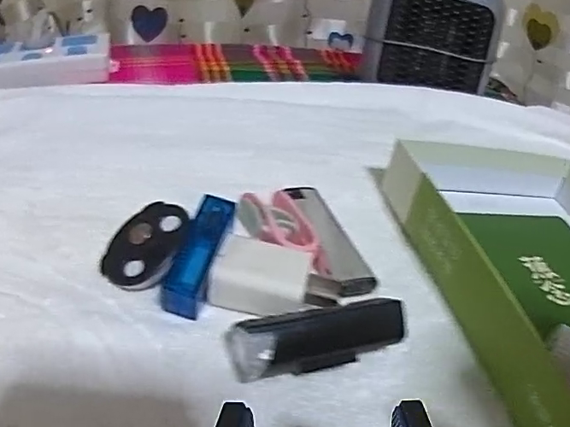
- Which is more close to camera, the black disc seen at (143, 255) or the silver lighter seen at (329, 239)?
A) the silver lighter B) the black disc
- B)
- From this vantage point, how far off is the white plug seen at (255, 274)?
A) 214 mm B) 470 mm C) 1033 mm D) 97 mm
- A)
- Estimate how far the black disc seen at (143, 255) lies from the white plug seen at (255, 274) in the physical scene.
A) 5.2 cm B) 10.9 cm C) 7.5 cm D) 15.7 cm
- A)
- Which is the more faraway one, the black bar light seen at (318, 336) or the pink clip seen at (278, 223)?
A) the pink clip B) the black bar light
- A)
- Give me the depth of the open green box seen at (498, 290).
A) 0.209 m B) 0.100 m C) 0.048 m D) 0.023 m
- A)
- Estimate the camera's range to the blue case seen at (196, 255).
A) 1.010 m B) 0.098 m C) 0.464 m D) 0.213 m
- D)
